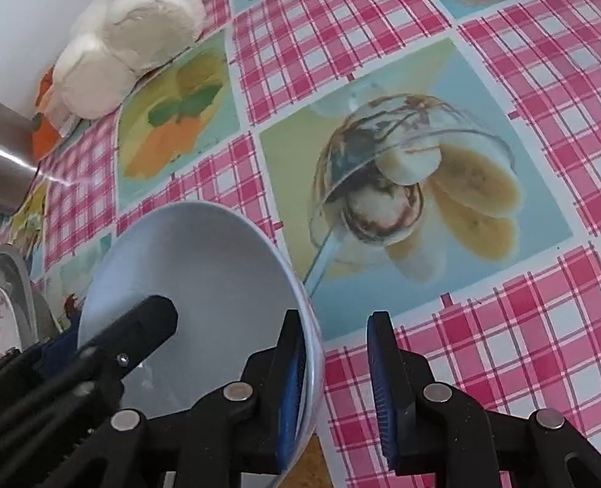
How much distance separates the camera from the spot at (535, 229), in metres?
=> 0.121
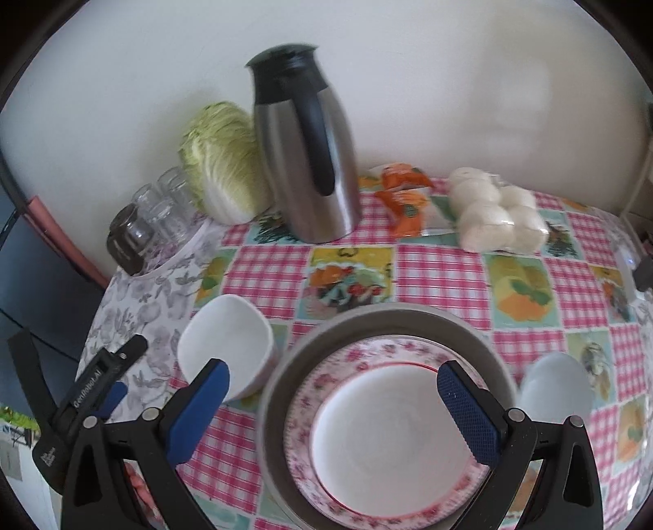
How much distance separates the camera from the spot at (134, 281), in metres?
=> 0.415
